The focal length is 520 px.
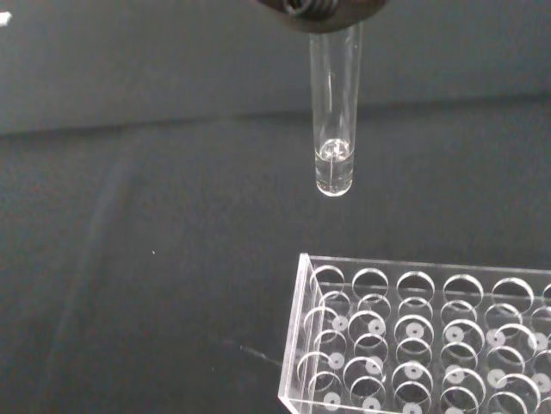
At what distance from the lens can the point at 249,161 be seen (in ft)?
1.443

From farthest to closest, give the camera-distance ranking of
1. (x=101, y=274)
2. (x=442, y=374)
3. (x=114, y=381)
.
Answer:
(x=101, y=274) > (x=114, y=381) > (x=442, y=374)

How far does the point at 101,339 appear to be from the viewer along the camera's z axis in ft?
1.247

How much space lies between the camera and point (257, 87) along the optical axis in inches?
19.05

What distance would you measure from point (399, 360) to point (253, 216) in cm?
15.4

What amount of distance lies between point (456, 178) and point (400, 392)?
0.164m

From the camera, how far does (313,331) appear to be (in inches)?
12.69

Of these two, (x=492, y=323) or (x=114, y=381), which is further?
(x=114, y=381)

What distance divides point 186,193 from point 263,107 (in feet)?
0.348

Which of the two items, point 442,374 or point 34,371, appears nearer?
point 442,374

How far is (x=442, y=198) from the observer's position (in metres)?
0.385

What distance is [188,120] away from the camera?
18.88 inches

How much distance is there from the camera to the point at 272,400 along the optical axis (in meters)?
0.333

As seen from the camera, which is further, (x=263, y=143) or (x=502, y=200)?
(x=263, y=143)

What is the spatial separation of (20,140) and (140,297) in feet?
0.757

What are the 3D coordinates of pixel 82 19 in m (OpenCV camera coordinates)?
(-0.220, -0.212, 0.598)

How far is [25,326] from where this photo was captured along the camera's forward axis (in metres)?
0.399

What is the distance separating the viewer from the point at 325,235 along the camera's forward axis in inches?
15.28

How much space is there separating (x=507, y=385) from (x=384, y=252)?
11.2 cm

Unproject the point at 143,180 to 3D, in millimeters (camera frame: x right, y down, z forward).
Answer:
(-115, -23, 452)

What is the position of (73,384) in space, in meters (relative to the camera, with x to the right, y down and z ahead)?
(-0.141, 0.122, 0.366)

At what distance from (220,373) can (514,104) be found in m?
0.301

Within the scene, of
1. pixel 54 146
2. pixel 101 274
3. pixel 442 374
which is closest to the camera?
pixel 442 374
